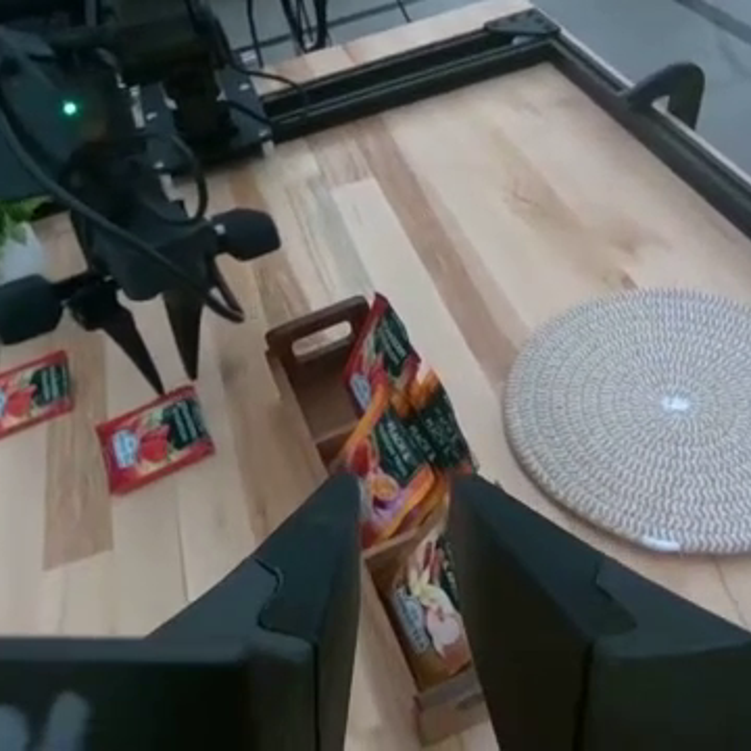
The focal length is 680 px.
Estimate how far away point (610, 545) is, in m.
0.368
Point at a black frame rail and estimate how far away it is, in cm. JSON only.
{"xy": [520, 42], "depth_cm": 70.4}
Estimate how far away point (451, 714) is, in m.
0.299
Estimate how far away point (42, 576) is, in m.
0.420
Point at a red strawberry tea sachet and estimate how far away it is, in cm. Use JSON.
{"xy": [155, 439], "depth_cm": 47.1}
